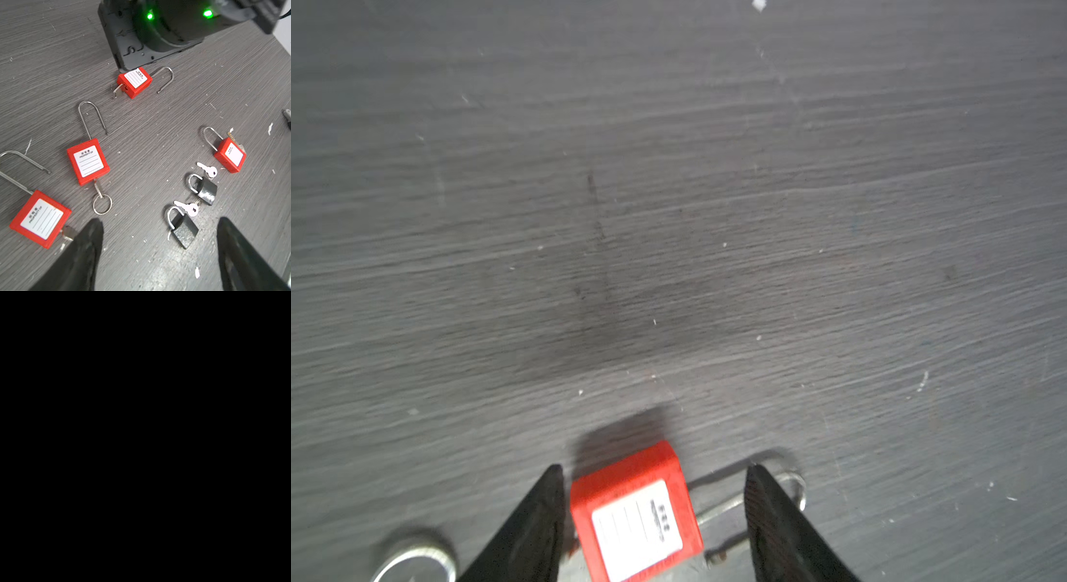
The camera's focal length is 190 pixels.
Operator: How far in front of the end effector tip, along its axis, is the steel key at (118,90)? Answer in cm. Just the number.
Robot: 24.1
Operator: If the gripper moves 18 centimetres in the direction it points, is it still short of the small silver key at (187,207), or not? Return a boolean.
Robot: false
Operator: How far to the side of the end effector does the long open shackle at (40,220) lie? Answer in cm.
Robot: left by 12.2
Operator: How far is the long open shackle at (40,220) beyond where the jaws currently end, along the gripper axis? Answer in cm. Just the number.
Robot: 7.5
